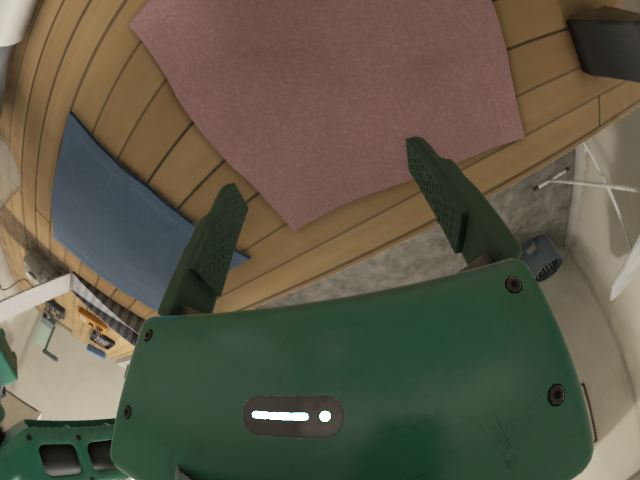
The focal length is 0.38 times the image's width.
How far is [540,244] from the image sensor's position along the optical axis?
1.437m

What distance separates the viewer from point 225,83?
13.8 centimetres

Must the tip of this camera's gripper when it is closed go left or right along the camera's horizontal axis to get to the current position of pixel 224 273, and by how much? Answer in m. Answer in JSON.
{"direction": "left", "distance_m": 0.048}

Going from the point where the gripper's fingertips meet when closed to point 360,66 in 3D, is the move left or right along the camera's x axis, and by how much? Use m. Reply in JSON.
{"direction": "right", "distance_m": 0.027}

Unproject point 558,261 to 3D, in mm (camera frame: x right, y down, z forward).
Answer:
(2001, 180, 1351)

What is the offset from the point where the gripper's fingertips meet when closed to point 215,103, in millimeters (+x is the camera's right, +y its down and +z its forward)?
(-76, -60, 7)

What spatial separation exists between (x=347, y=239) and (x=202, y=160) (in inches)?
6.23

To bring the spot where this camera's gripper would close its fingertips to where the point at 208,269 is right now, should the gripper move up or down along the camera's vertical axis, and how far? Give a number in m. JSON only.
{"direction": "down", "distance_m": 0.053}

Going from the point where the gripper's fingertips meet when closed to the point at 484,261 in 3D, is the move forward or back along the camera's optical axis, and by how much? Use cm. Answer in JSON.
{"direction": "back", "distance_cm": 7.9}

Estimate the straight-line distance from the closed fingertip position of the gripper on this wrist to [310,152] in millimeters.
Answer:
48

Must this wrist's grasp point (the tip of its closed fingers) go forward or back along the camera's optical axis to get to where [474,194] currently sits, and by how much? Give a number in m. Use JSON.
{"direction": "back", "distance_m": 0.064}

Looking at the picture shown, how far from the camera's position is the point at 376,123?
0.162m

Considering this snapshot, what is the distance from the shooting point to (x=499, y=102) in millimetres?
138

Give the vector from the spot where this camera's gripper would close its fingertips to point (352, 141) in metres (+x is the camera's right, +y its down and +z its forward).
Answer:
(0.024, -0.035, 0.032)

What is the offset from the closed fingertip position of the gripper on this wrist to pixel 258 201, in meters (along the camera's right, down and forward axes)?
(-0.056, 0.004, 0.074)

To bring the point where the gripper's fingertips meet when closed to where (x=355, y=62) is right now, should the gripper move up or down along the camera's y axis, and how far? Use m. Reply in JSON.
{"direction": "up", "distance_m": 0.078}

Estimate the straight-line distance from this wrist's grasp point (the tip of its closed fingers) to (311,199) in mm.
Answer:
69

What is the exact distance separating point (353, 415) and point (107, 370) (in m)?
2.176

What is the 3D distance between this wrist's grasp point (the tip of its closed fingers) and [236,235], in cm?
6.1

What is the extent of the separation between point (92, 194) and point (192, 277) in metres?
0.238
